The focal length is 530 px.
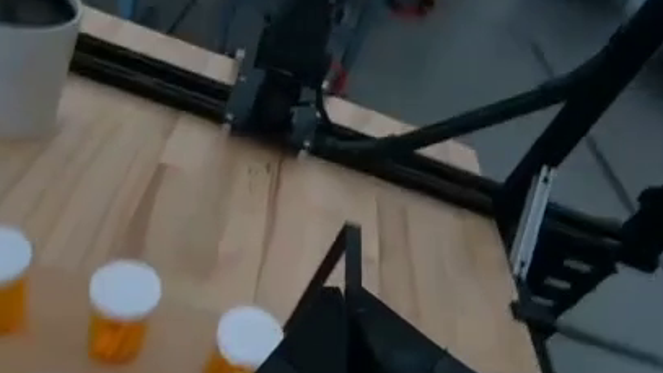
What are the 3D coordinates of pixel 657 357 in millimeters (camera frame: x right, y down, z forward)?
(1414, 746, 2311)

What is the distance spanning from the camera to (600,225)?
34.68 inches

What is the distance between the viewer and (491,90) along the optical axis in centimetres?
375.6

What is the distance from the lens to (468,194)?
80.6 cm

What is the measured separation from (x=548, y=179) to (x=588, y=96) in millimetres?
126

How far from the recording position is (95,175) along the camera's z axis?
1.817ft

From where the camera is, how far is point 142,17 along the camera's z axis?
105.74 inches

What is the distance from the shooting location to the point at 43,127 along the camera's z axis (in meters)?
0.56

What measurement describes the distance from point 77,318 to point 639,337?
259.8cm

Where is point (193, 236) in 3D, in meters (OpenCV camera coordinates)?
(-0.145, 0.053, 0.542)

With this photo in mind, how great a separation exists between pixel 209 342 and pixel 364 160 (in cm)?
41.0

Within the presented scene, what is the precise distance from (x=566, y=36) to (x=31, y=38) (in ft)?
18.97

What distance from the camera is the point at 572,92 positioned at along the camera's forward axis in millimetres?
686

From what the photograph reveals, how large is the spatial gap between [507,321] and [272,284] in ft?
0.98

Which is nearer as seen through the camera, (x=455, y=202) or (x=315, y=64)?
(x=315, y=64)

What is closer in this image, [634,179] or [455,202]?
[455,202]

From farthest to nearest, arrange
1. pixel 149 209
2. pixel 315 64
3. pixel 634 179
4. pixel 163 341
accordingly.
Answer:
pixel 634 179 → pixel 315 64 → pixel 149 209 → pixel 163 341

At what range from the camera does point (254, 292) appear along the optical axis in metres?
0.52

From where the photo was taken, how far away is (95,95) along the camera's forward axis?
65.9 cm

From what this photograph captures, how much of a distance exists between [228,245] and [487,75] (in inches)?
145.28

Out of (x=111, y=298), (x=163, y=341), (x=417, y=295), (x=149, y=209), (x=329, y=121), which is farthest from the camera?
(x=329, y=121)

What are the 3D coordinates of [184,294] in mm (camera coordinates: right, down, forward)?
(-139, 101, 484)
